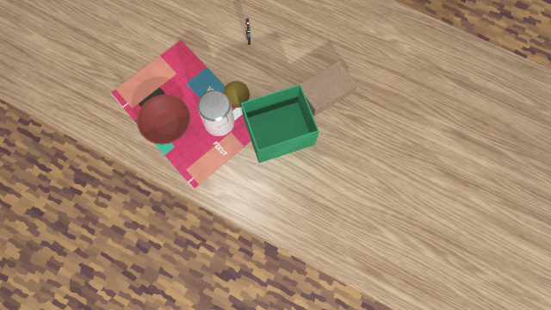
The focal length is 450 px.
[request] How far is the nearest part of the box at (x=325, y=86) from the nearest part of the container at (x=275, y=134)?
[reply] About 1.1 cm.
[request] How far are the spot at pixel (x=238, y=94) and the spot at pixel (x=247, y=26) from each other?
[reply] About 17.7 cm.
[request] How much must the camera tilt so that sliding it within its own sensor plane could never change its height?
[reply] About 17°.
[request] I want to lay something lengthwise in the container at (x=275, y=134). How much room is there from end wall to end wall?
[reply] About 13.7 cm.
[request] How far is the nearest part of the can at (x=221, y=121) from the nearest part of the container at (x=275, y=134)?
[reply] About 2.2 cm.
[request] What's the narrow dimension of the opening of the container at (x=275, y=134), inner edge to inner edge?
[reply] About 11.5 cm.
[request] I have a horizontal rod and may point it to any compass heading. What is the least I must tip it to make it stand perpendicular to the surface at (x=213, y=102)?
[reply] About 90°.
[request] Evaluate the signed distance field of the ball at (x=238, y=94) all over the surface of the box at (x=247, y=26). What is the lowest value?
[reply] About 12.4 cm.
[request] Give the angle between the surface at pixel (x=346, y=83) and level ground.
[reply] About 0°.
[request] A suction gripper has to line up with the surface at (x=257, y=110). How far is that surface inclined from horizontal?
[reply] About 89°.
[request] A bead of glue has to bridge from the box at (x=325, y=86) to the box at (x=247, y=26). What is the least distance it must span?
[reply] About 17.7 cm.
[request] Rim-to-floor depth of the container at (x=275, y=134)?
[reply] About 9.4 cm.
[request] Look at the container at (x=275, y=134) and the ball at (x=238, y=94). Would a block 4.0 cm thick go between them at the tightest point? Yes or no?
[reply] No.
